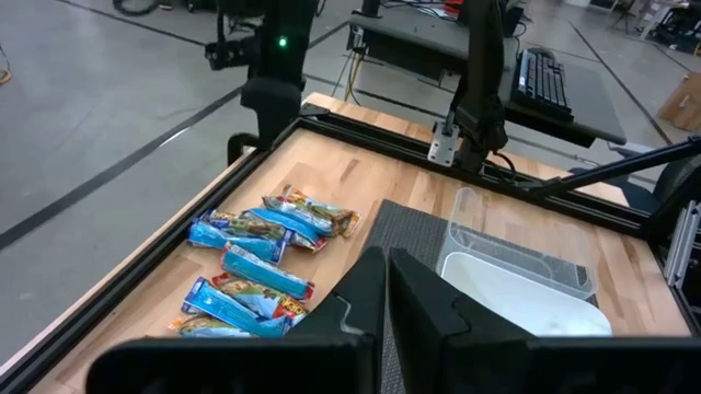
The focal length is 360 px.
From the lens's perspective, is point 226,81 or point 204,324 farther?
point 226,81

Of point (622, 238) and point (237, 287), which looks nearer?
point (237, 287)

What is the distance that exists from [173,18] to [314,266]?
3.819 metres

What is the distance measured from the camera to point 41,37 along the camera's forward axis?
2.632 m

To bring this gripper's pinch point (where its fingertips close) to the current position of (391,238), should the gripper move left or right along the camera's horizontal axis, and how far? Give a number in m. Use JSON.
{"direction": "right", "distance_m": 0.049}

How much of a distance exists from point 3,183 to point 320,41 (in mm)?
2766

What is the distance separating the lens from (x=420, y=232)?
575mm

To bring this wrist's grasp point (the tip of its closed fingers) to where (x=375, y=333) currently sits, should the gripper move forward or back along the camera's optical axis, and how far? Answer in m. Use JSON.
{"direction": "back", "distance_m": 0.050}

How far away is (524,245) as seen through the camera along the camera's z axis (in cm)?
59.5

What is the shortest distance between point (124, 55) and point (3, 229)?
5.822ft

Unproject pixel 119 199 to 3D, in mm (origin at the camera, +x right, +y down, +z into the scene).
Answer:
(-1067, -3, 1606)

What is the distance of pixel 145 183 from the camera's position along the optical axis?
171.0 cm

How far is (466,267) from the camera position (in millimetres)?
443

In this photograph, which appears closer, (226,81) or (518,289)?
(518,289)

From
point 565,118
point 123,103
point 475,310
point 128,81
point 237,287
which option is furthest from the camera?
point 128,81

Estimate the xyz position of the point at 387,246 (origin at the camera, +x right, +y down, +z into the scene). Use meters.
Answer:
(0.051, 0.070, 0.539)

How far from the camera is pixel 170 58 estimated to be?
8.978 ft

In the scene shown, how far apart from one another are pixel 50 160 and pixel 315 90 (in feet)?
5.525

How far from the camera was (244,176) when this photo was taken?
597 millimetres

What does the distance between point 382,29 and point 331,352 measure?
102.6cm

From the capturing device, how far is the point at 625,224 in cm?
66.7

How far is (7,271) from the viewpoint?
1270mm

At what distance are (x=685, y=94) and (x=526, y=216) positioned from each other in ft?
13.350

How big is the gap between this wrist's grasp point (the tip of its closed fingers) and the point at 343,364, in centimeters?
7.5

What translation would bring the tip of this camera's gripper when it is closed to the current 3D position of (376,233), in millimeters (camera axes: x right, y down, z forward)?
(25, 33, 446)

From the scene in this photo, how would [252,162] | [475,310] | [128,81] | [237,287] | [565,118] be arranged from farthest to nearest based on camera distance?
[128,81]
[565,118]
[252,162]
[237,287]
[475,310]

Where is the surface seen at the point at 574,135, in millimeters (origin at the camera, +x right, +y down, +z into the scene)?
(554, -164, 883)
